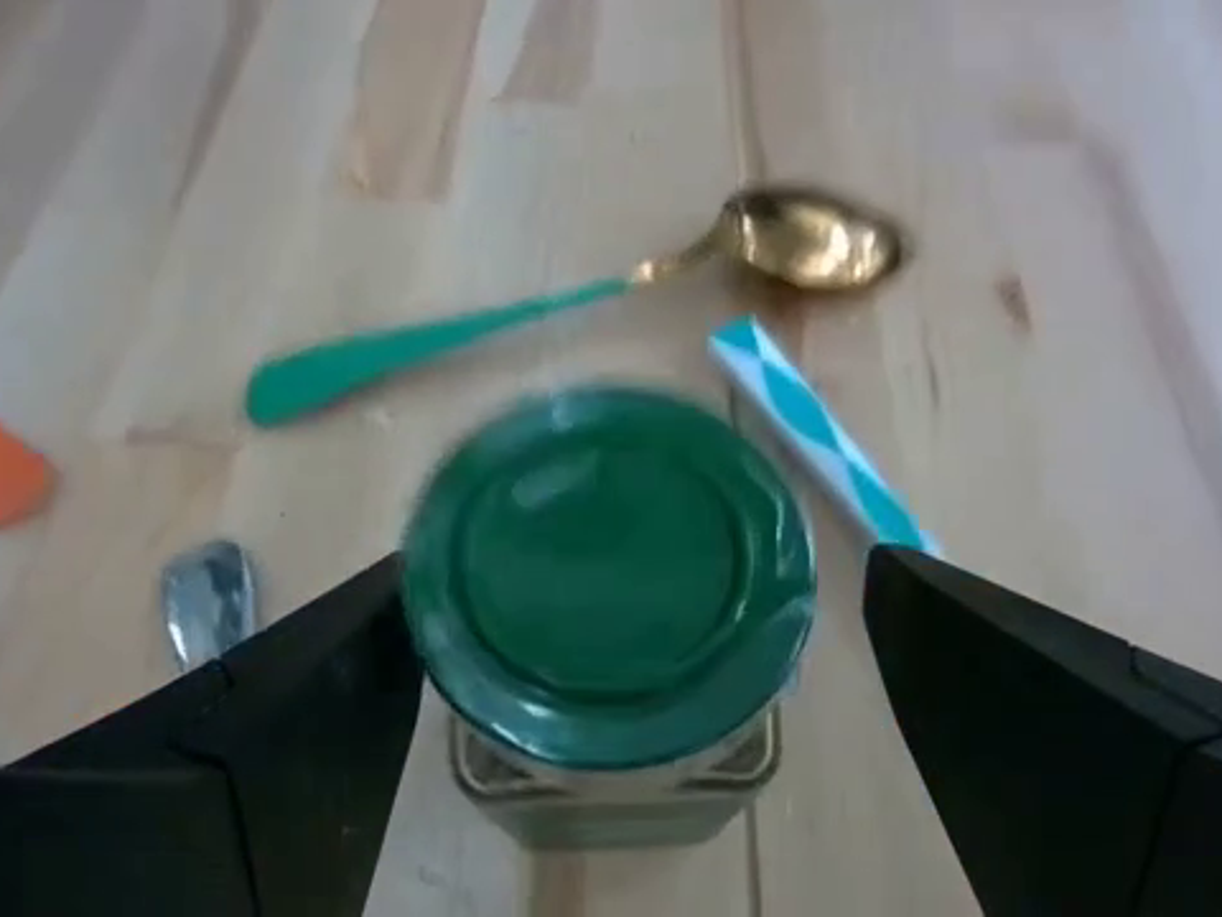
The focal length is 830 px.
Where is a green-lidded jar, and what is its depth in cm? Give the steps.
Position in the image: (607, 589)
Opposite edges: (408, 616), (810, 616)
Apparent size = 810 - 408 = 402 px
Physical size ≈ 4.2 cm
Distance from the camera = focal length × physical size / apparent size = 830 × 4.2 / 402 = 8.7 cm
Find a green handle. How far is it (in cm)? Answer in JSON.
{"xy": [319, 373], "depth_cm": 22.4}
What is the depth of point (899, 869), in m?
0.167
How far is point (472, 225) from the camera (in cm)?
26.0
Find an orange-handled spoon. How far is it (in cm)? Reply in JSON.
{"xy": [1, 475], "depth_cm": 21.8}
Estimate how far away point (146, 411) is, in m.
0.229
